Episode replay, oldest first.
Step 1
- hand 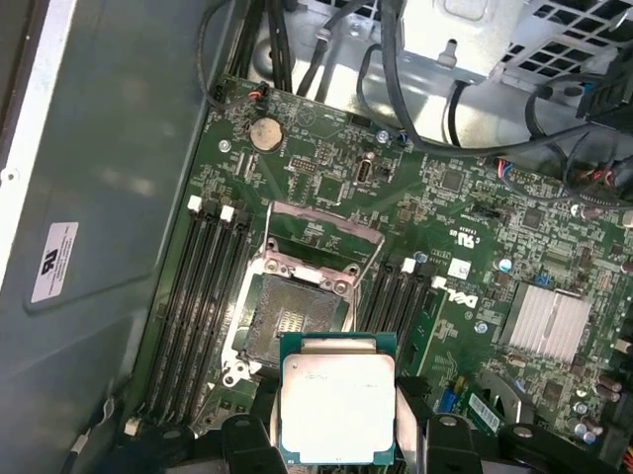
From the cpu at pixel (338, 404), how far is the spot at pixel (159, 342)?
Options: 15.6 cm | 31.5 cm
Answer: 15.6 cm
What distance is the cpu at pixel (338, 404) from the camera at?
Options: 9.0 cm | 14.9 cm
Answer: 14.9 cm
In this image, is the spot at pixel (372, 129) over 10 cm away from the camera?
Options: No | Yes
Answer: Yes
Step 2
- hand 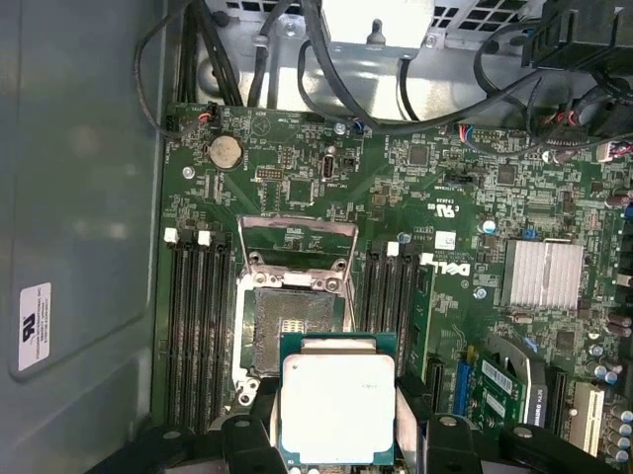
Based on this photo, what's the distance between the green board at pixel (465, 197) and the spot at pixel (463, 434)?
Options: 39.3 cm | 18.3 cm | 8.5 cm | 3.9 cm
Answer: 18.3 cm
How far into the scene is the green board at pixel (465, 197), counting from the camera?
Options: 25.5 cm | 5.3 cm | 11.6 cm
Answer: 25.5 cm
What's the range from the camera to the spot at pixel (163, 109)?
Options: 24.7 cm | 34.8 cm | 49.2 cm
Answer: 24.7 cm
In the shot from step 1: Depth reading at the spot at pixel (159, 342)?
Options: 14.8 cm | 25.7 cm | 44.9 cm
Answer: 25.7 cm
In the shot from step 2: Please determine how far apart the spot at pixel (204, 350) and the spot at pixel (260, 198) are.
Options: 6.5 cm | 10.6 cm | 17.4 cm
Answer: 10.6 cm
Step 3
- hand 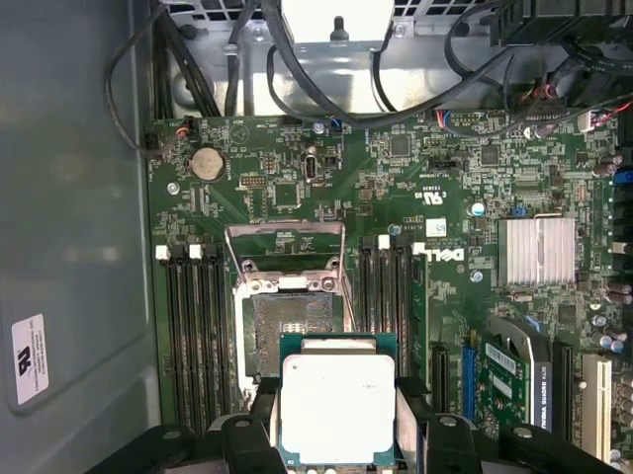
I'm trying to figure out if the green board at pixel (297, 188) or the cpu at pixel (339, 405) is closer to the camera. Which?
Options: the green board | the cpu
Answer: the cpu
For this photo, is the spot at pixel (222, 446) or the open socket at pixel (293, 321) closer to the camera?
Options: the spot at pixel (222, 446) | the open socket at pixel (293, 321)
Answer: the spot at pixel (222, 446)
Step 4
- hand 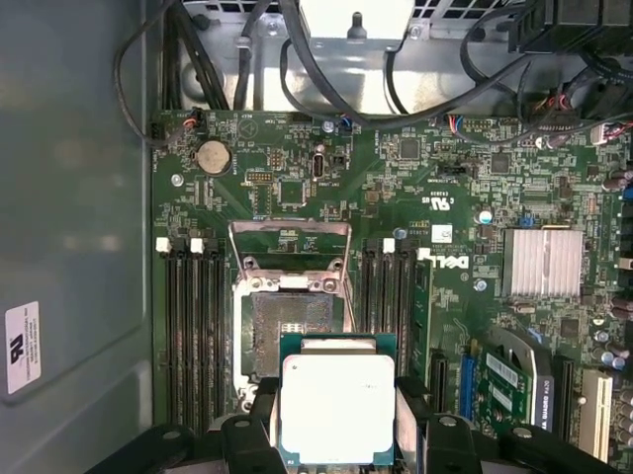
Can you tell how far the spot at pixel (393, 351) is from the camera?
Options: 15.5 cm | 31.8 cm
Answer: 15.5 cm
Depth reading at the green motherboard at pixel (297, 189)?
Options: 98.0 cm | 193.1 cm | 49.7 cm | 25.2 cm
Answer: 25.2 cm
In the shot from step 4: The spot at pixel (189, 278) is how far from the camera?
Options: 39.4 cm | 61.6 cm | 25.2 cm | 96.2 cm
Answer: 25.2 cm
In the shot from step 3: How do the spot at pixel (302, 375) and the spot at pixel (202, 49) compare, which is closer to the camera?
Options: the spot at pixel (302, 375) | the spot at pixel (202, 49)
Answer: the spot at pixel (302, 375)
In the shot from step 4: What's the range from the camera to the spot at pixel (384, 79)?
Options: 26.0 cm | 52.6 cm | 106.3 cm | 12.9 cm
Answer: 26.0 cm
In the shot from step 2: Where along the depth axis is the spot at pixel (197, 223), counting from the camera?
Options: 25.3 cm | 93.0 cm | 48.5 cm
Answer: 25.3 cm
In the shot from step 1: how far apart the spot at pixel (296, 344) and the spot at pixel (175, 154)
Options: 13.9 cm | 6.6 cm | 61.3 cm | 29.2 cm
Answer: 13.9 cm
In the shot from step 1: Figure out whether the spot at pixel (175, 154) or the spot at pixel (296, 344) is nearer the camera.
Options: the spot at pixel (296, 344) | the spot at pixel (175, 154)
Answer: the spot at pixel (296, 344)
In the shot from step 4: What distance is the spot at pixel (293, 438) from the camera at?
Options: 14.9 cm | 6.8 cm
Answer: 14.9 cm
